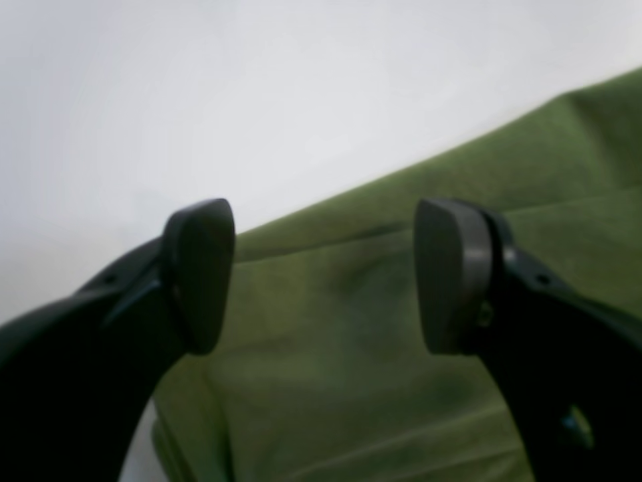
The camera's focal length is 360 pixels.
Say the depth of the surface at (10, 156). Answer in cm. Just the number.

21.0

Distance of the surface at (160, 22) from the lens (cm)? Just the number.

16.4

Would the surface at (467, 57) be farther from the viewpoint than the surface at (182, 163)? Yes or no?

No.

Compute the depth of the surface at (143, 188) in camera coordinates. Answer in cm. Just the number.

17.8

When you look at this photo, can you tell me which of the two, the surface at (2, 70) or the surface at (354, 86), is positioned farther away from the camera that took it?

surface at (2, 70)

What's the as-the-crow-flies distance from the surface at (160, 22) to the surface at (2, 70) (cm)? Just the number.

11.3

